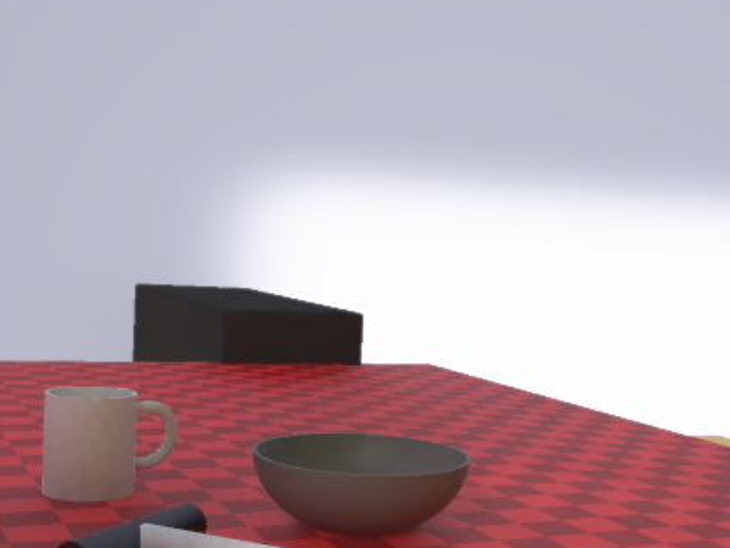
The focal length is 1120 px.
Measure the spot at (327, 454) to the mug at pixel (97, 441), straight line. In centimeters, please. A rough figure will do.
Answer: 17
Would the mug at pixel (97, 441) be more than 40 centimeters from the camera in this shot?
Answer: Yep
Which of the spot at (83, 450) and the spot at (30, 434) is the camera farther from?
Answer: spot at (30, 434)
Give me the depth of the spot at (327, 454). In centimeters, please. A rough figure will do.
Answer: 86
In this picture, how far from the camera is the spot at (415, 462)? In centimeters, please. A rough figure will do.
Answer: 85
